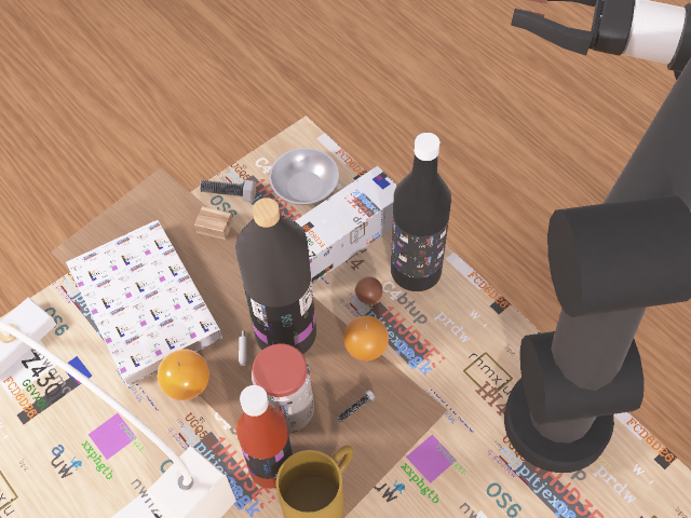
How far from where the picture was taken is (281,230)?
1090mm

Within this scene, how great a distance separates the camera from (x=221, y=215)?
1412 millimetres

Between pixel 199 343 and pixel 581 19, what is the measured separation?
168.4cm

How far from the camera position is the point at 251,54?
250.4cm

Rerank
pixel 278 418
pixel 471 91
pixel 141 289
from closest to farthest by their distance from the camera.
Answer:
1. pixel 278 418
2. pixel 141 289
3. pixel 471 91

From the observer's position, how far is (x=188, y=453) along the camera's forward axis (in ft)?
3.71

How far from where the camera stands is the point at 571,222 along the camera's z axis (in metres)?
0.88

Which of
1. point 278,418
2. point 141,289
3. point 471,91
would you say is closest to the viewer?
point 278,418

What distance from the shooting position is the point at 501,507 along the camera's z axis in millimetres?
1198

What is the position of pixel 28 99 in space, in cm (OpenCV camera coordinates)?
(-82.6, -41.5, 243.7)

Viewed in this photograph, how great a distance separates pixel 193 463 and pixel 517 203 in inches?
51.86

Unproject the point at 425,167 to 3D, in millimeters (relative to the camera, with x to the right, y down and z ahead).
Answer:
(99, -112, 1147)

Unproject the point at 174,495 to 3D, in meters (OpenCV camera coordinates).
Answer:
(-0.202, 0.280, 1.105)

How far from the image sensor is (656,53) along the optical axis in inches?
44.77

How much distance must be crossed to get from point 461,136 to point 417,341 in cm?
112.3

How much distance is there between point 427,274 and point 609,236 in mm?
474

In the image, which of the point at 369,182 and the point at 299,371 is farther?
the point at 369,182

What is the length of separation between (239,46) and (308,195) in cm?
119.0

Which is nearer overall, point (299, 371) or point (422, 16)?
point (299, 371)

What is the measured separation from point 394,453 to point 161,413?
322 millimetres

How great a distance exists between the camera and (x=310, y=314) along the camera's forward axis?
1251 mm

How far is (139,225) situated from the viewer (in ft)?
4.71

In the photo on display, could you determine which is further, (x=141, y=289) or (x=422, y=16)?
(x=422, y=16)
